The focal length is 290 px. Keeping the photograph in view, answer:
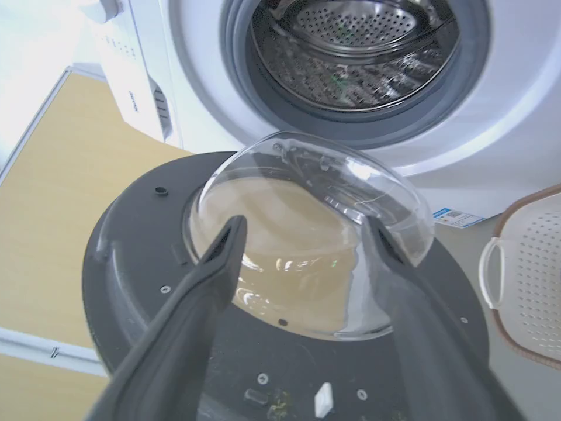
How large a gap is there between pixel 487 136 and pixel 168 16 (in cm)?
48.4

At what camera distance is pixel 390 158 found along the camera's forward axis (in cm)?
52.8

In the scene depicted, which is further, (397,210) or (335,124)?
(335,124)

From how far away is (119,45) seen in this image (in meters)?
0.422

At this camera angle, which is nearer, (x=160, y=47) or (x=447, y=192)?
(x=160, y=47)

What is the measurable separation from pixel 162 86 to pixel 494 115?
518mm

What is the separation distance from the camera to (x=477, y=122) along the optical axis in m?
0.410

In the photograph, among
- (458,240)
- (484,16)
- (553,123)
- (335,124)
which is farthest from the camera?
(458,240)

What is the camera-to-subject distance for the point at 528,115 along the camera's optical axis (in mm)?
367

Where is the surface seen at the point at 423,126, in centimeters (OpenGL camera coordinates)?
(22.9, 13.5, -44.5)

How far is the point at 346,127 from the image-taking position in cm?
53.3

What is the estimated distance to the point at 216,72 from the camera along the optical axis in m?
0.437

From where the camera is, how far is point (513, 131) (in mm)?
399

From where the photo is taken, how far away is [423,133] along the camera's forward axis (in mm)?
457

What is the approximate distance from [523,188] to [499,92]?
263mm

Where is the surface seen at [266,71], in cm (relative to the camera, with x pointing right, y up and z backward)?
(-2.3, 23.6, -48.7)

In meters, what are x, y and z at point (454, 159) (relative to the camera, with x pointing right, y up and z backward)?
(0.303, 0.090, -0.481)

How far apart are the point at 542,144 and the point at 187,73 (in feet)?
1.822

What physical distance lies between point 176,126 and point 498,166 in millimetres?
604

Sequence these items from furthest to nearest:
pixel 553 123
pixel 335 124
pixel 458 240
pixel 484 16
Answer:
1. pixel 458 240
2. pixel 335 124
3. pixel 553 123
4. pixel 484 16

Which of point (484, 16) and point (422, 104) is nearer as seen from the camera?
point (484, 16)

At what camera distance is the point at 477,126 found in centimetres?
41.5

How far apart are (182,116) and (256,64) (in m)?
0.176
